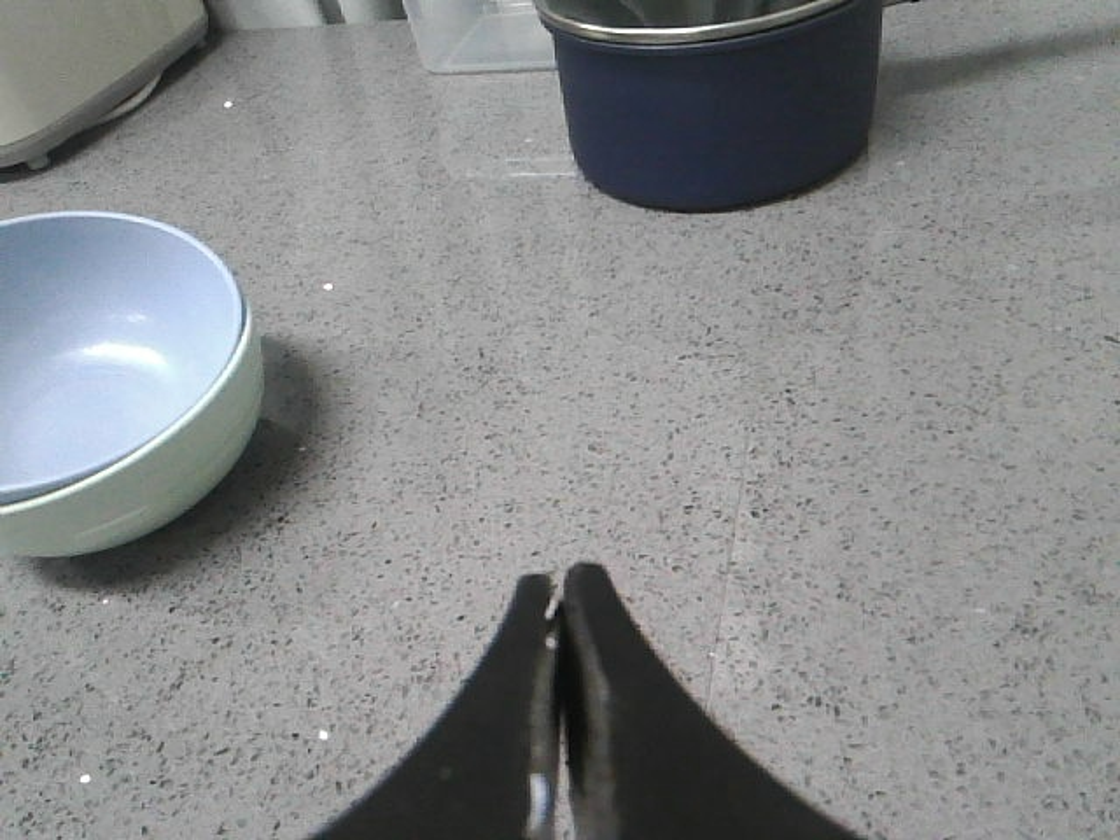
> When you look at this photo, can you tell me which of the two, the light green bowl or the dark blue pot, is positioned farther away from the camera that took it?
The dark blue pot
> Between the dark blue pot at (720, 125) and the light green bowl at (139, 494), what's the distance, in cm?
28.7 centimeters
